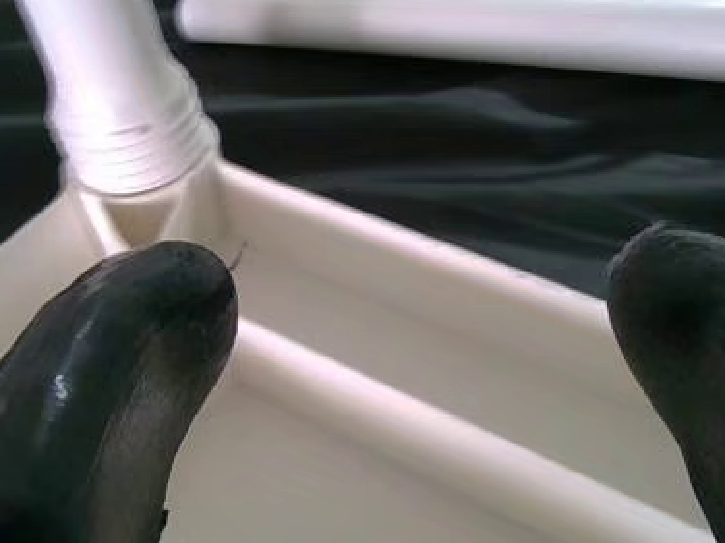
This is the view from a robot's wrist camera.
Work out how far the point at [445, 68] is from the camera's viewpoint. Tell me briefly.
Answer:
Relative to the camera, the point at [445, 68] sits at a depth of 40.2 cm.
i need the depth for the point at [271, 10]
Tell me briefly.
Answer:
The range from the camera to the point at [271, 10] is 42.1 cm.
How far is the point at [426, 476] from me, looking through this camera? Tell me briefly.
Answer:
Measured from the camera, the point at [426, 476] is 23.8 cm away.
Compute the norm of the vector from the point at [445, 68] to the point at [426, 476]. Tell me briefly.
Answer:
Straight-line distance, the point at [445, 68] to the point at [426, 476]: 23.5 cm.
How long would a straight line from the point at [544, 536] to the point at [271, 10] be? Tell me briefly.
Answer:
The distance of the point at [544, 536] from the point at [271, 10] is about 31.0 cm.
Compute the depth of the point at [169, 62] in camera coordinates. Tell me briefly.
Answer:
The point at [169, 62] lies at roughly 26.5 cm from the camera.
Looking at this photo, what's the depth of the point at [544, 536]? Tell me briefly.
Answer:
The depth of the point at [544, 536] is 22.1 cm.
